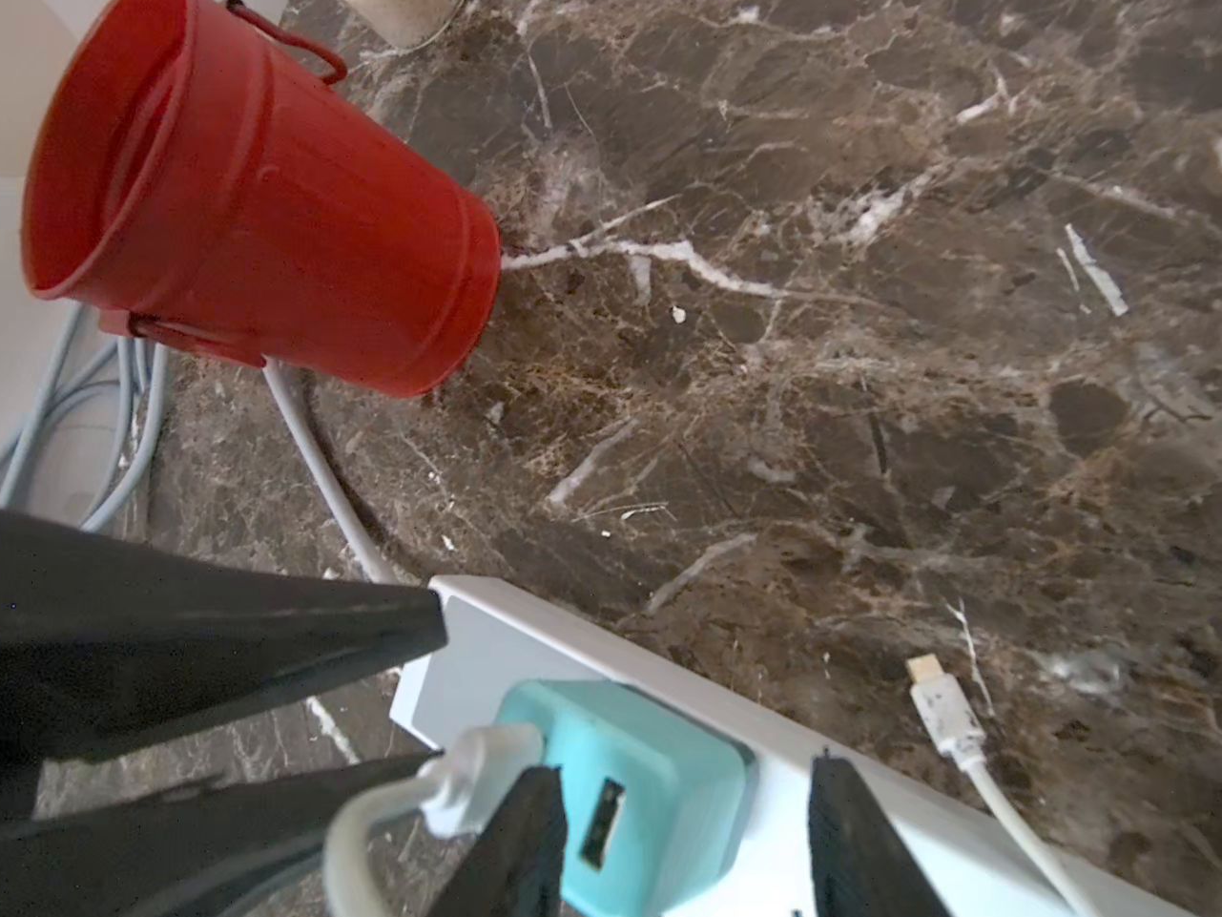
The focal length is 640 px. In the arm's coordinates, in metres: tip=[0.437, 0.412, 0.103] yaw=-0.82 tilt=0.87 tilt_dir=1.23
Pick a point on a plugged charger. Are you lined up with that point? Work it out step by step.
Plugged charger: at (665, 814)
Going straight down, the gripper lands at: (845, 728)
Error right in the image ≈ -0.010 m
Error up in the image ≈ -0.005 m
Image right, in the arm's axes = (cos(yaw), sin(yaw)) = (cos(-0.82), sin(-0.82)) = (0.682, -0.731)
Image up, in the arm's axes = (-sin(yaw), cos(yaw)) = (0.731, 0.682)
Move = error right × image right + error up × image up = -0.010 × (0.682, -0.731) + (-0.005) × (0.731, 0.682) = (-0.010, 0.004) m
New position = tip + move = (0.437, 0.412) + (-0.010, 0.004) = (0.427, 0.416) m
Distance to move = √((-0.010)² + 0.004²) = 0.011 m
Lined up (within 0.02 m)? 0.011 < 0.02, so yes
